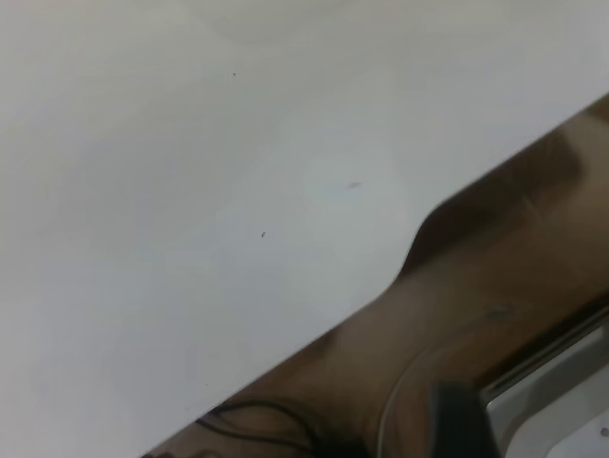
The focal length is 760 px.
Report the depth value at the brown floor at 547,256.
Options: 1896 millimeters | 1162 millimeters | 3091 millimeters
1162 millimeters
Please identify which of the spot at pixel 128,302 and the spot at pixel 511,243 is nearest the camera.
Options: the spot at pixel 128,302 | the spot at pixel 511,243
the spot at pixel 128,302
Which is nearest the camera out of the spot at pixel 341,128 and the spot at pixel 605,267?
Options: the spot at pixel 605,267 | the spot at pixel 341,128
the spot at pixel 341,128
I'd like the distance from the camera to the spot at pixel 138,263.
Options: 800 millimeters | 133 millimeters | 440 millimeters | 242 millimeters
440 millimeters
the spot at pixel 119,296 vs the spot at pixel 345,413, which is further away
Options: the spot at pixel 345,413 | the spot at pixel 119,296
the spot at pixel 345,413
